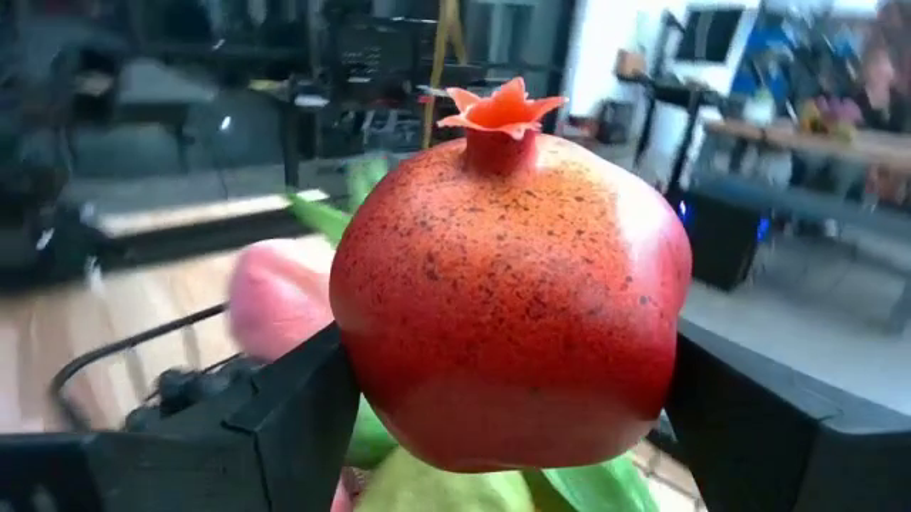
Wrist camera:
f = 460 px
Please work out how wide the pomegranate near (510, 278) is. (in inches)

2.7 inches.

Can you tell how far the pomegranate near (510, 278) is from the camera? (in inches)

2.9 inches.

